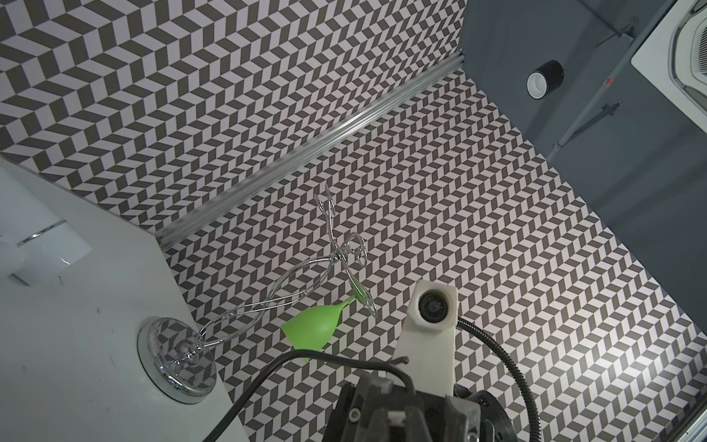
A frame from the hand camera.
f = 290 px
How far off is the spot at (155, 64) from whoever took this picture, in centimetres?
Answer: It's about 53.5 centimetres away.
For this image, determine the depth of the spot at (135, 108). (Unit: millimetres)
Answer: About 562 millimetres.
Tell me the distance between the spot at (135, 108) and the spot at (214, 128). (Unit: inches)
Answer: Straight line: 5.5 inches.
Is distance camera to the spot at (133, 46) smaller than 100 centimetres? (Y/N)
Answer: Y.
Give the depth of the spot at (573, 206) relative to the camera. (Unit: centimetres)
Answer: Roughly 70.6 centimetres.
